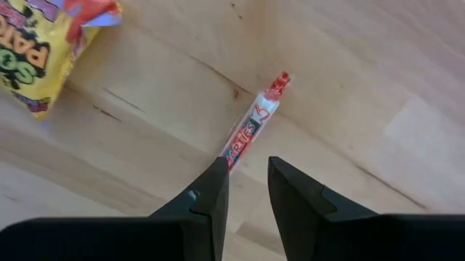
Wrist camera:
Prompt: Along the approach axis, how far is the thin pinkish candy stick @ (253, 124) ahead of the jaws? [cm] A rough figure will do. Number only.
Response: 3

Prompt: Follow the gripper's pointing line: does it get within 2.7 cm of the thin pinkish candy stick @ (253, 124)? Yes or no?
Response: yes

